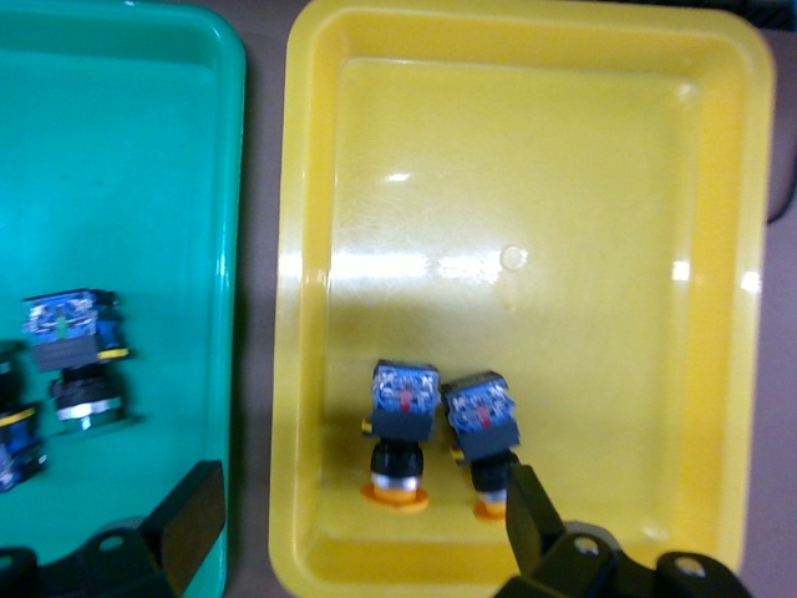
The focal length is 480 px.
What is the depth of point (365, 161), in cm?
28.0
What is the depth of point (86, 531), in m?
0.277
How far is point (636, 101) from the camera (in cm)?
28.7
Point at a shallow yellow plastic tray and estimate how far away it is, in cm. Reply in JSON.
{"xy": [722, 251], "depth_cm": 27.4}
